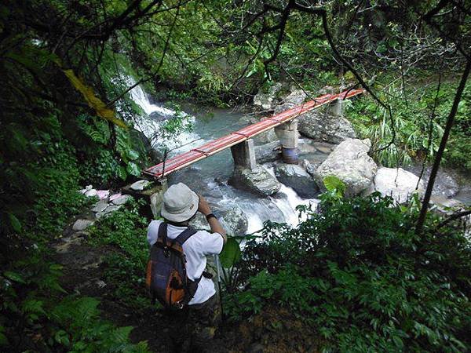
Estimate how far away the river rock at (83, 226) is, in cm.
550.0
